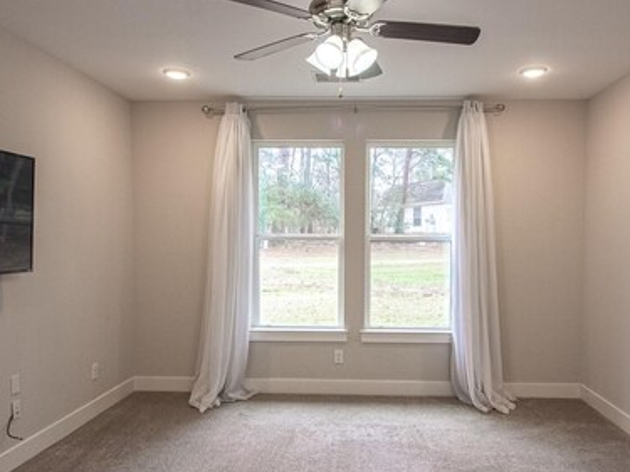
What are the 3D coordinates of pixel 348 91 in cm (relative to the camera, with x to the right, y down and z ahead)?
(28, -114, 392)

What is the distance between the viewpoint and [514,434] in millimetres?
3167

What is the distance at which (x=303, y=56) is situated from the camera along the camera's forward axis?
127 inches

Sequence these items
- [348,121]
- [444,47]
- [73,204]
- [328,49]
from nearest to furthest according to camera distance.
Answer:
[328,49]
[444,47]
[73,204]
[348,121]

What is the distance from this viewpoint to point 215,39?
2998 millimetres

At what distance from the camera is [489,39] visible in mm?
2833

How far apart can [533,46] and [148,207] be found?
10.6 ft

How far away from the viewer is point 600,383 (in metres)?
3.50

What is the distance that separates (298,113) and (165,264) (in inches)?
68.3

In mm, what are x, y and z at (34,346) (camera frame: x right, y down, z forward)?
(-1723, 701, 3140)

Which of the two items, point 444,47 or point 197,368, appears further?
point 197,368

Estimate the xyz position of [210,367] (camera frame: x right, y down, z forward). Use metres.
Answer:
(-0.84, 1.09, 4.01)

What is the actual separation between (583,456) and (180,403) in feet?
9.90

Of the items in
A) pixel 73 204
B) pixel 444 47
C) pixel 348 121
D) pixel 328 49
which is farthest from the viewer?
pixel 348 121

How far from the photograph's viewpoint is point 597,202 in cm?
368

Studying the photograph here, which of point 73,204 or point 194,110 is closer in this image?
point 73,204

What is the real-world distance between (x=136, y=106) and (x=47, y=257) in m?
1.67

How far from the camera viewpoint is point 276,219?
4327 mm

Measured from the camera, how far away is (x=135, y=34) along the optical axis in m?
2.97

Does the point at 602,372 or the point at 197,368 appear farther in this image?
the point at 197,368

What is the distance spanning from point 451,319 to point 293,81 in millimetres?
2311

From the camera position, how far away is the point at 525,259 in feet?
12.9

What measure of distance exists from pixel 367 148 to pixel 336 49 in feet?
6.52
